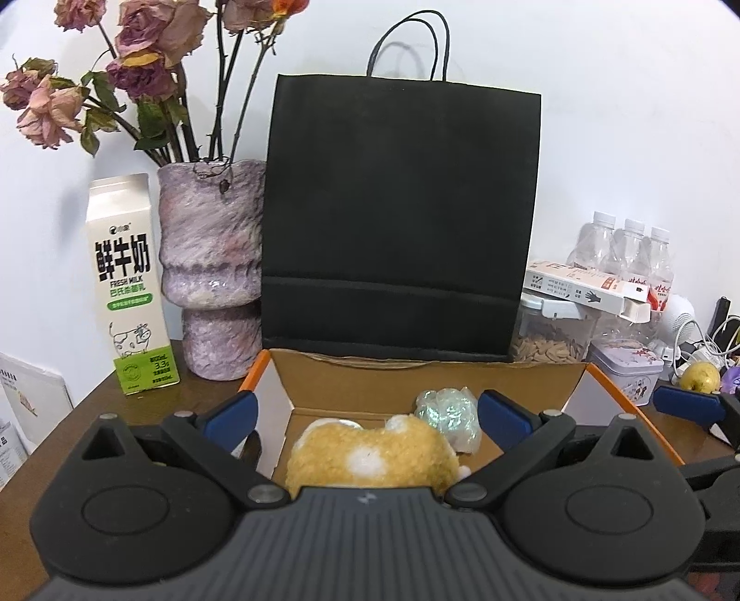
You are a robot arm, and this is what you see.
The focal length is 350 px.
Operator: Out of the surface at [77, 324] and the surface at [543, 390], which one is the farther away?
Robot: The surface at [77, 324]
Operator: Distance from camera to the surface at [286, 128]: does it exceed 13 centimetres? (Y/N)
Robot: Y
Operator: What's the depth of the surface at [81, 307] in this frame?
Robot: 46.2 centimetres
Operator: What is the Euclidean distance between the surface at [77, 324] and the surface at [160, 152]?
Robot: 42.6 centimetres
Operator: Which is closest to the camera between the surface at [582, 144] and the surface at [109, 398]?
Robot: The surface at [109, 398]
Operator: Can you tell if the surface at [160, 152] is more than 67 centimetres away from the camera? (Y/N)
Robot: N
